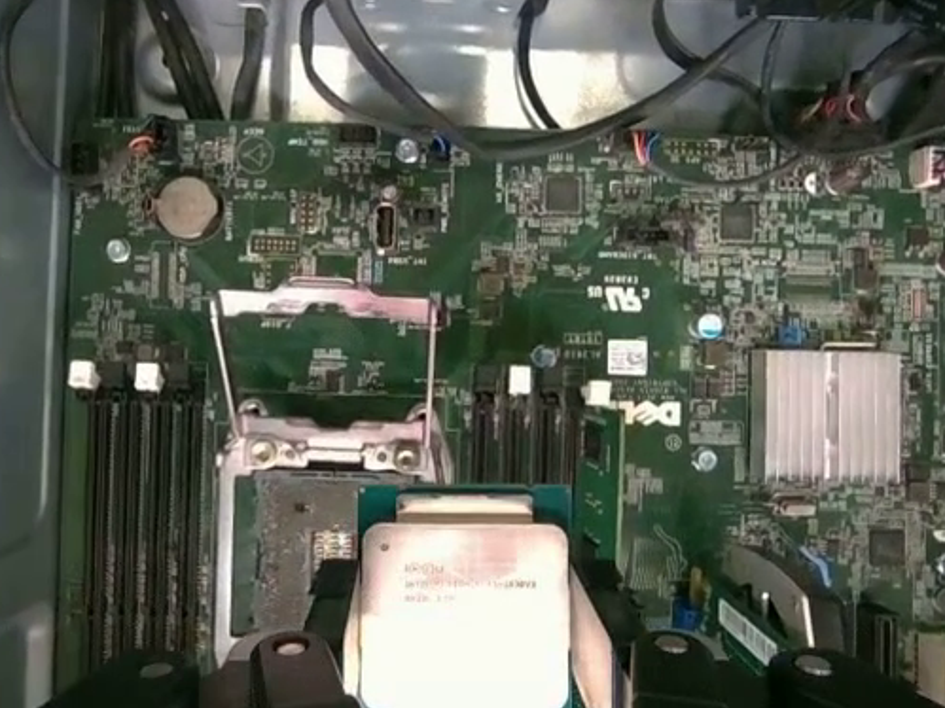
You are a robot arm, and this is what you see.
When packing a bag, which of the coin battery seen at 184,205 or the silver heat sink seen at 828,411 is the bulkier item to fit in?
the silver heat sink

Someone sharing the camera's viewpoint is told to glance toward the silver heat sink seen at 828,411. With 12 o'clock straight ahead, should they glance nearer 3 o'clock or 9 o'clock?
3 o'clock

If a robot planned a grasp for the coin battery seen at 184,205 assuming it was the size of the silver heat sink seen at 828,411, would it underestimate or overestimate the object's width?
overestimate

